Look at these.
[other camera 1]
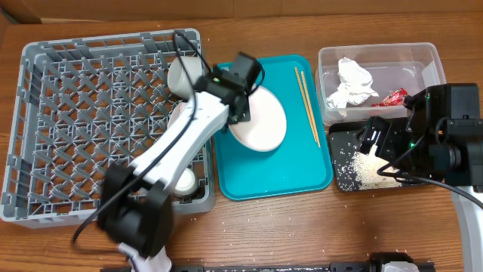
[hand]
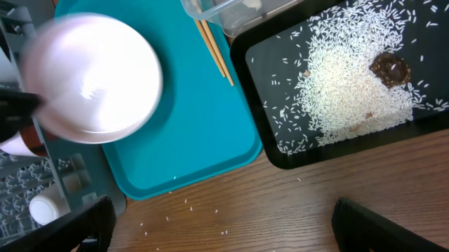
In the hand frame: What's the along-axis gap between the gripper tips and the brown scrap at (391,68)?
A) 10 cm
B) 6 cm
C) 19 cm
C)
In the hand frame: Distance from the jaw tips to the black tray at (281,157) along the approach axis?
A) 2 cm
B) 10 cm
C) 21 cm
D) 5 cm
C)
